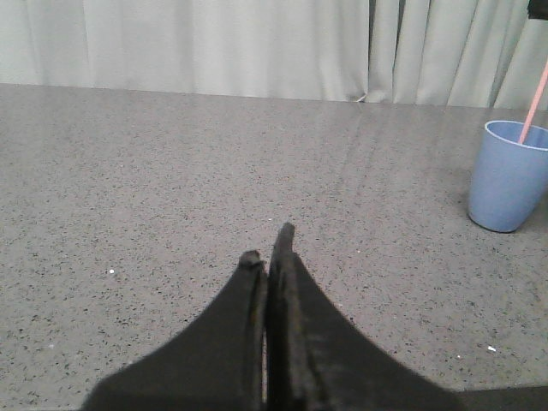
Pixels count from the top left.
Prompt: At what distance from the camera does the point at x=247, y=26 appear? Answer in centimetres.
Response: 76.6 cm

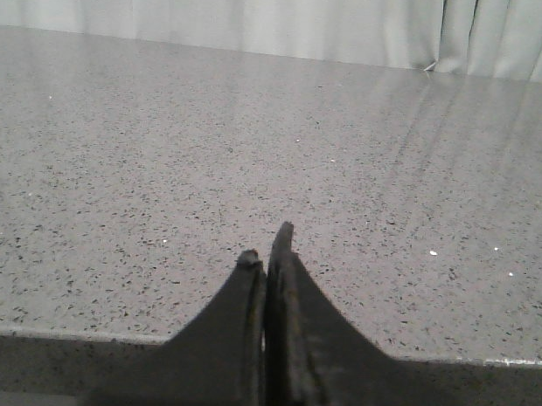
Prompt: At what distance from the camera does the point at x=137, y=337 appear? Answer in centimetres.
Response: 18.8 cm

